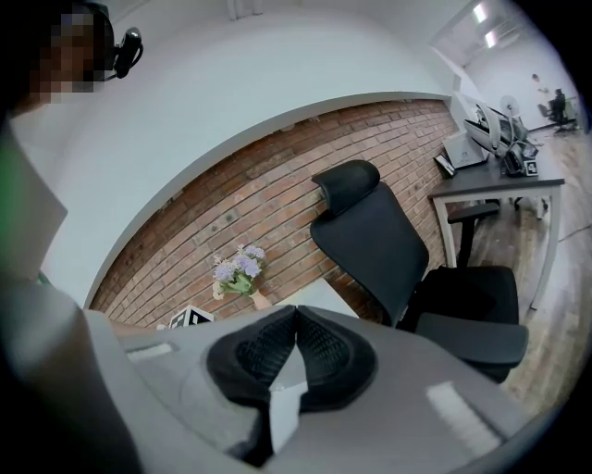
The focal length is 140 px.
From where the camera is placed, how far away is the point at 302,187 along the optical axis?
60.2 centimetres

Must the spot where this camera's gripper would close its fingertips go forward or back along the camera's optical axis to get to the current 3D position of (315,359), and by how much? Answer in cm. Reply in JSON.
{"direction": "back", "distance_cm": 2.7}

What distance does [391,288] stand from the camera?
0.46 m

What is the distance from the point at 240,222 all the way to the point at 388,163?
839mm

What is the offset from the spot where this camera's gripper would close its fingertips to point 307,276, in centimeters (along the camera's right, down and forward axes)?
(5.4, 13.4, 52.1)

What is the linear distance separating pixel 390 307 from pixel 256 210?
66.4cm

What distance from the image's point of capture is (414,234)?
55.3cm

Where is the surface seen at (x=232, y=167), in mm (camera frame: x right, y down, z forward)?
(-290, -309, 555)

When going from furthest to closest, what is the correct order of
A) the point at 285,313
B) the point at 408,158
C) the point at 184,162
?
the point at 408,158
the point at 184,162
the point at 285,313

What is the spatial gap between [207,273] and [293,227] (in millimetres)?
453

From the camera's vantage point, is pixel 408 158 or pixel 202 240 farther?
pixel 408 158

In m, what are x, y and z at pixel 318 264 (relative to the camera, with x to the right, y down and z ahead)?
(0.099, 0.131, 0.631)

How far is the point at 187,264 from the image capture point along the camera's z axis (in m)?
0.55

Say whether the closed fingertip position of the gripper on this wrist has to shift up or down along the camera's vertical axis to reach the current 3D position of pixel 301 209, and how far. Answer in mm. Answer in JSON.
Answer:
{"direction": "up", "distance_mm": 169}

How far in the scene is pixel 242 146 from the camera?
0.51m

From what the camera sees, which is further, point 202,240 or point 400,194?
point 400,194

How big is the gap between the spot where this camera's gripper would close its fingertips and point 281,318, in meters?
0.02

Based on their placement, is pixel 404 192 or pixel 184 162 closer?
pixel 184 162

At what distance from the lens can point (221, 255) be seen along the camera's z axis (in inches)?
22.59

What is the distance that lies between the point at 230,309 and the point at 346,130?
1086 mm

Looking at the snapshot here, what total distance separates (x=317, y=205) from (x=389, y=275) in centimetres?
42.0

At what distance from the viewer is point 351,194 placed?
50.7 centimetres

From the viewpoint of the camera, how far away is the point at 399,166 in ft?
2.17

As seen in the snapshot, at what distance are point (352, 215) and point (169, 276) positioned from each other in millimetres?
902

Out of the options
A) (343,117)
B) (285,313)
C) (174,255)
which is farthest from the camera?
(343,117)

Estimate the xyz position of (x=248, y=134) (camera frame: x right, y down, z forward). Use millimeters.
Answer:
(-191, -397, 459)

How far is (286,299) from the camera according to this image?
599 millimetres
